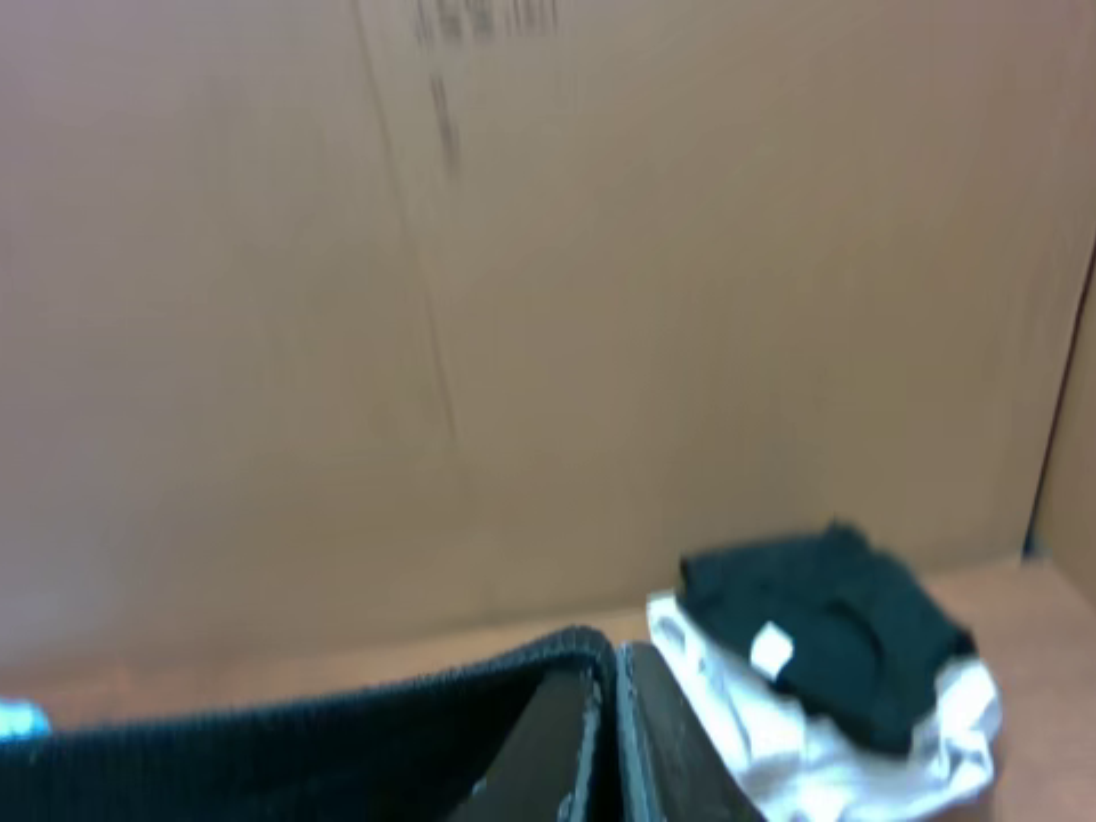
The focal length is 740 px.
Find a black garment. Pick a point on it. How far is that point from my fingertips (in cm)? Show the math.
Where the fingertips would meet: at (606, 679), depth ≈ 9.5 cm
Black garment: at (809, 583), depth ≈ 68.4 cm
Forward = object depth - fingertip depth = 68.4 - 9.5 = 58.9 cm
Right of the fingertips ≈ 18.7 cm
Down from the fingertips ≈ 12.8 cm
Straight-line distance = √(forward² + right² + down²) = √(58.9² + 18.7² + 12.8²) = 63.1 cm
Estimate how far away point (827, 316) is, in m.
0.738
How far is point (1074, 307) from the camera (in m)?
0.767
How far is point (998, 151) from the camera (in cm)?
67.2
